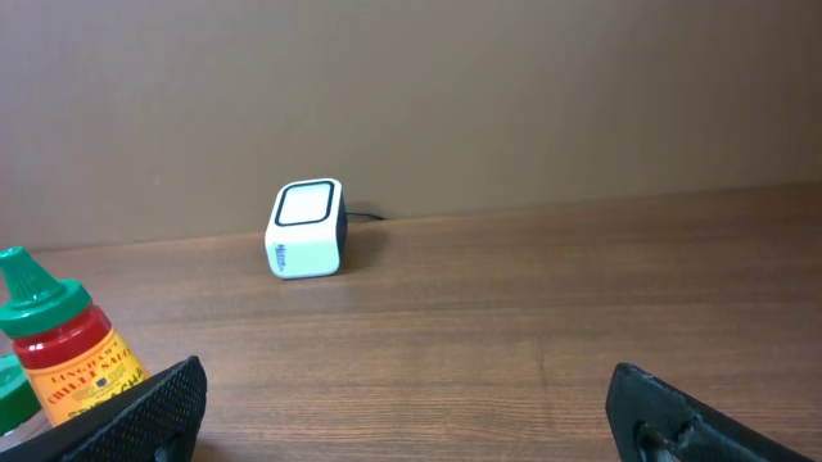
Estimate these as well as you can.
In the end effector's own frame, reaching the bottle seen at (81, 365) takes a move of 185 mm left, 96 mm down and 108 mm forward.
